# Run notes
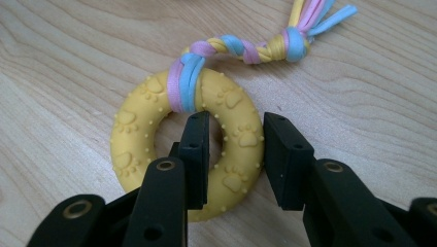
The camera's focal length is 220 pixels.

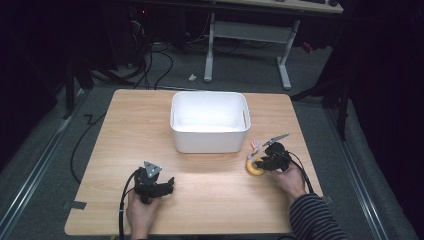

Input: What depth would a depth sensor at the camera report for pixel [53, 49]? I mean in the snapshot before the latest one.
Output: 129 mm.
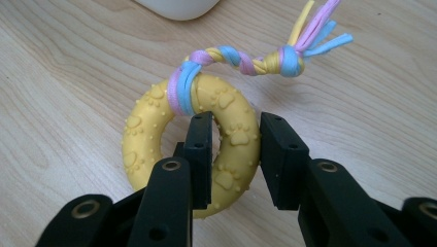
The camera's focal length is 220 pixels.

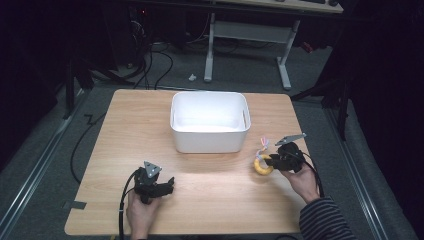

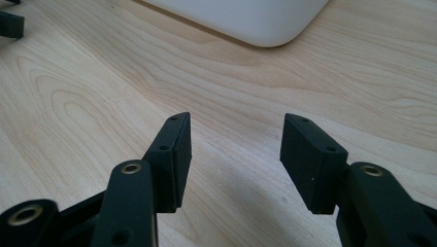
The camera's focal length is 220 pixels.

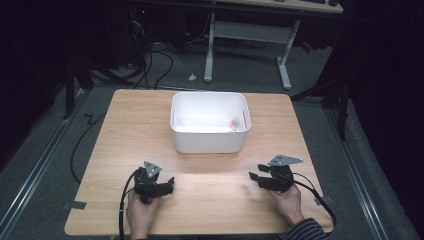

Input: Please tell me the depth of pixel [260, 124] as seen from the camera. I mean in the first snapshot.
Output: 88 mm.
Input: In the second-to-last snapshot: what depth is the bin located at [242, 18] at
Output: 171 mm.
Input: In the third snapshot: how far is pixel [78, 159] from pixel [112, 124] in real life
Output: 33 mm.
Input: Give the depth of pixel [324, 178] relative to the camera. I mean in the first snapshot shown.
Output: 63 mm.
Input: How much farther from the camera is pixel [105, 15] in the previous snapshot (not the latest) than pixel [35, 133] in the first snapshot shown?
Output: 127 mm.
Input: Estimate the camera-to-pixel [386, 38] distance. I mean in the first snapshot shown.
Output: 120 mm.
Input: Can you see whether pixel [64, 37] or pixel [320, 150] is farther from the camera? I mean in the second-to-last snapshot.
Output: Pixel [64, 37].
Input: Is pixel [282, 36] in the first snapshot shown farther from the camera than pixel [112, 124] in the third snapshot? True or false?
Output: False.
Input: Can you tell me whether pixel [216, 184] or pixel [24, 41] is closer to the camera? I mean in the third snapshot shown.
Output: Pixel [216, 184].
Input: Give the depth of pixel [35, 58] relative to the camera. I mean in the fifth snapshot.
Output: 219 mm.
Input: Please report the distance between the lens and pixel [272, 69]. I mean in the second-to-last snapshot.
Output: 181 mm.
